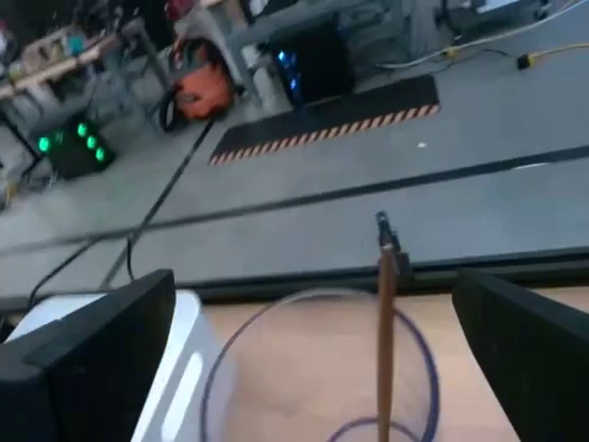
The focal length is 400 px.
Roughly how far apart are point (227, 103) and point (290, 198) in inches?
62.75

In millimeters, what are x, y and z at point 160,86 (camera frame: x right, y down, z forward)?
(-1174, -1171, 3413)

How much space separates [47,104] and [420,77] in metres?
3.03

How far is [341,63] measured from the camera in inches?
102.14

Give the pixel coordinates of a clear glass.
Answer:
(318, 361)

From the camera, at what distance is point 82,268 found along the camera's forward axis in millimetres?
2207

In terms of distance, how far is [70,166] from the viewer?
3.28m

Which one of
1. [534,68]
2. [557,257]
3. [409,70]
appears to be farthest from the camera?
[409,70]

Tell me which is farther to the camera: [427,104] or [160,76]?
[160,76]

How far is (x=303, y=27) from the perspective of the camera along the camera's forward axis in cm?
251.9

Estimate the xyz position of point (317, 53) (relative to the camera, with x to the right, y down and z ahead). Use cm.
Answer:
(14.4, -108.5, 257.4)

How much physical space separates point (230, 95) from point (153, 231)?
4.836 feet

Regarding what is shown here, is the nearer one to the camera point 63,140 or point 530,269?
point 530,269

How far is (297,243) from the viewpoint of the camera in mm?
1738

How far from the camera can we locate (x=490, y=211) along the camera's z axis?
4.878 ft

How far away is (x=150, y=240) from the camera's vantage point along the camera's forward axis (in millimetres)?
2184

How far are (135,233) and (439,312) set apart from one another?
223.3 centimetres

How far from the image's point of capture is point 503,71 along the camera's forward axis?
217.0cm
